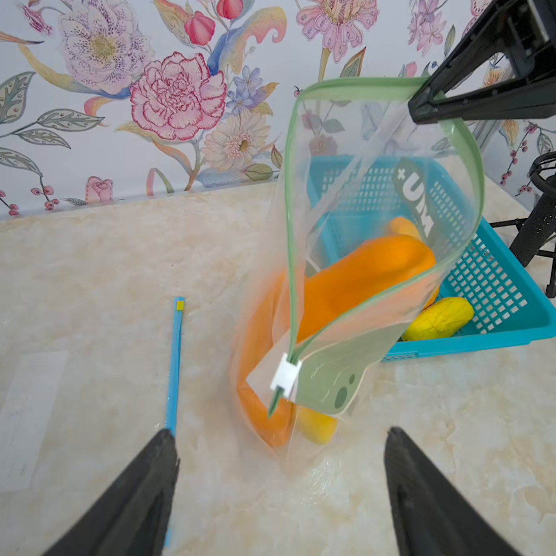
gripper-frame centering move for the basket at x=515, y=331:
26 centimeters right, then 12 centimeters down.
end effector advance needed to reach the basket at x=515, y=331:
21 centimeters.
